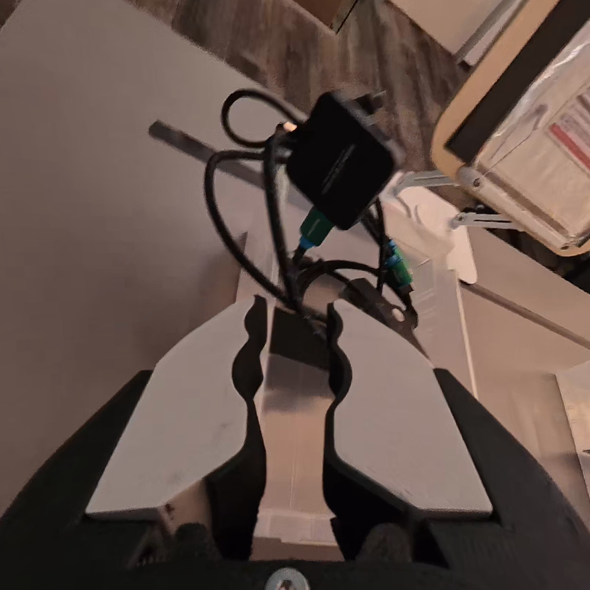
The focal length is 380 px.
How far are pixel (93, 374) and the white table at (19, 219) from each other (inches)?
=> 5.1 inches
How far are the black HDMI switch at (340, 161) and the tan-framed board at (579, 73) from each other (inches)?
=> 12.9 inches
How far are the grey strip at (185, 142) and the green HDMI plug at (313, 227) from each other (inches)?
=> 8.8 inches
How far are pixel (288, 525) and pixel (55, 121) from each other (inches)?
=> 15.2 inches
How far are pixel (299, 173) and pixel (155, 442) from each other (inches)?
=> 8.3 inches
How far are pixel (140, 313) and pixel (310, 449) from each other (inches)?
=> 7.3 inches
